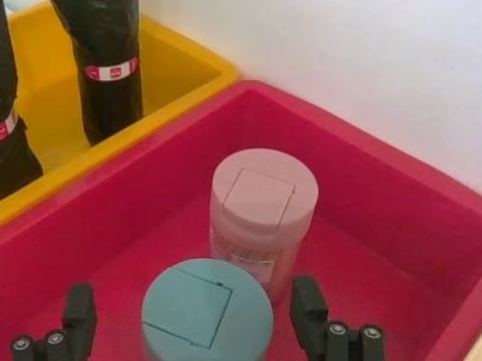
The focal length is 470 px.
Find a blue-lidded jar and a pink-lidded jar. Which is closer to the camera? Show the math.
Blue-lidded jar: at (207, 354), depth ≈ 16.4 cm
Pink-lidded jar: at (262, 202), depth ≈ 21.3 cm
Depths: 16.4 < 21.3
Answer: blue-lidded jar
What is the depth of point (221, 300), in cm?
17.7
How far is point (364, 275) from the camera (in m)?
0.276
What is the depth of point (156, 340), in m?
0.167
